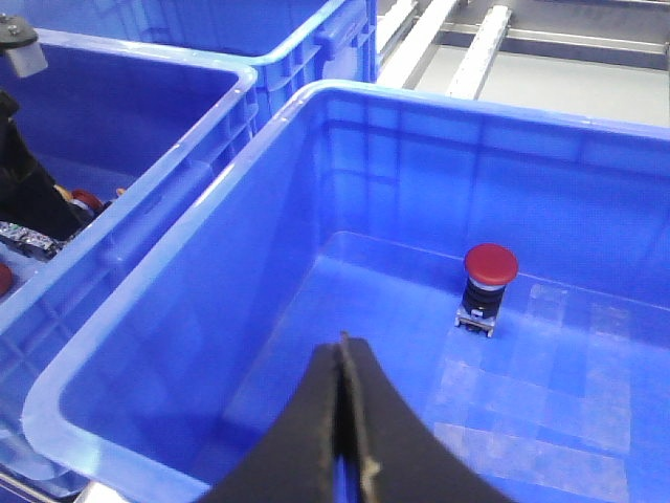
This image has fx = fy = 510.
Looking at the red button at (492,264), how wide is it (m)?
about 0.038 m

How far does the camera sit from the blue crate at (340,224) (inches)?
about 20.3 in

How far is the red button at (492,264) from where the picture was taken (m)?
about 0.383 m

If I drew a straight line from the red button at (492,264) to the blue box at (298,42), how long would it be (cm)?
about 27.5 cm

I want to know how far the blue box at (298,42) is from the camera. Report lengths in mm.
about 489 mm

